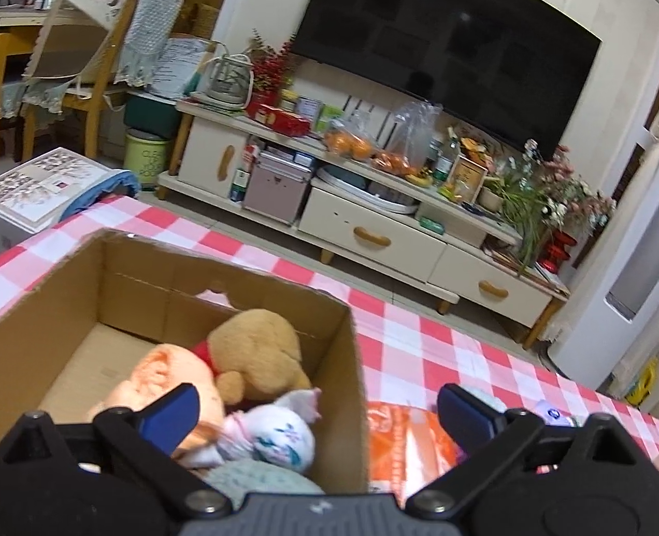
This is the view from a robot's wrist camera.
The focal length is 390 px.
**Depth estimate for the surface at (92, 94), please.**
around 1.17 metres

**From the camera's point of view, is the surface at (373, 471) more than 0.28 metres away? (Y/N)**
N

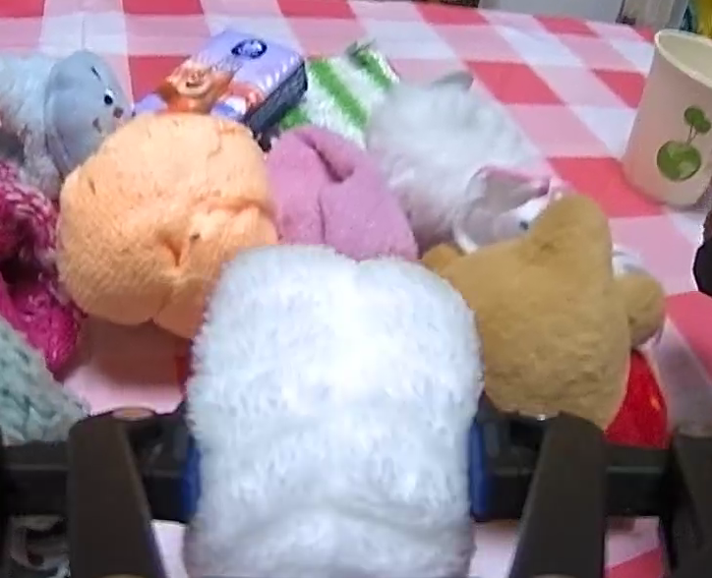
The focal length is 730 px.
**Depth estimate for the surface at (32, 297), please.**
around 0.22 metres

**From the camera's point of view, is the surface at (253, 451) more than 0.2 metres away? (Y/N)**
N

